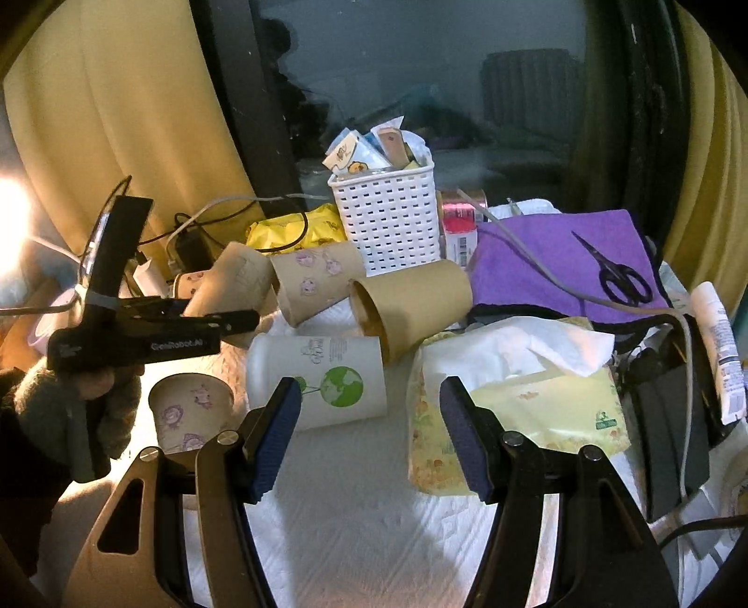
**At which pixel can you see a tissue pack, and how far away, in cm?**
(x=514, y=388), 12.2 centimeters

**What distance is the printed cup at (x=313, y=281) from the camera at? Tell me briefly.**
Approximately 24.2 centimeters.

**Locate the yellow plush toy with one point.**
I can't tell, because I don't see any yellow plush toy.

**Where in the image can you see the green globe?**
(x=341, y=387)

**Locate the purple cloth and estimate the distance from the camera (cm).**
(x=561, y=257), 21.9 centimeters

